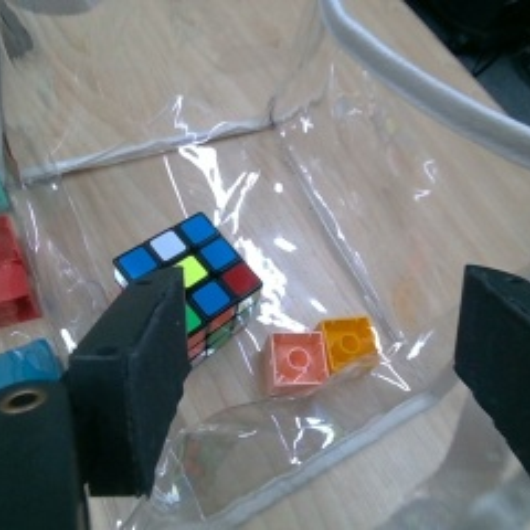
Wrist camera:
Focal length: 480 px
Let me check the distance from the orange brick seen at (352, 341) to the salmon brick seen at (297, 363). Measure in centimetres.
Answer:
3.9 cm
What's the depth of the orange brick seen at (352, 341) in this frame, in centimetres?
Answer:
28.9 cm
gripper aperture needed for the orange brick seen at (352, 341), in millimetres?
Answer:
32 mm
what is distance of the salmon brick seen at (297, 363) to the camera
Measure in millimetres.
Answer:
272 mm
